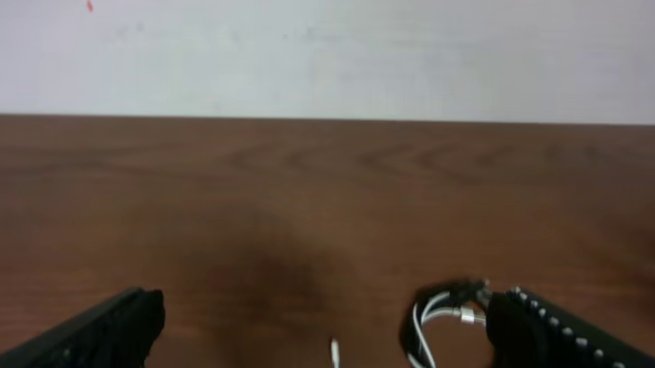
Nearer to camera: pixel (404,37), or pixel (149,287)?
pixel (149,287)
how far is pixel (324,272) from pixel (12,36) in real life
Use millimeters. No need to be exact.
~493 mm
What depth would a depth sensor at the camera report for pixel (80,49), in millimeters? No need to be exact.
~476 mm
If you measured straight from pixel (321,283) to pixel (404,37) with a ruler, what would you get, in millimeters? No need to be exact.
~367 mm
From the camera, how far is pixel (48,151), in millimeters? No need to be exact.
~488 mm
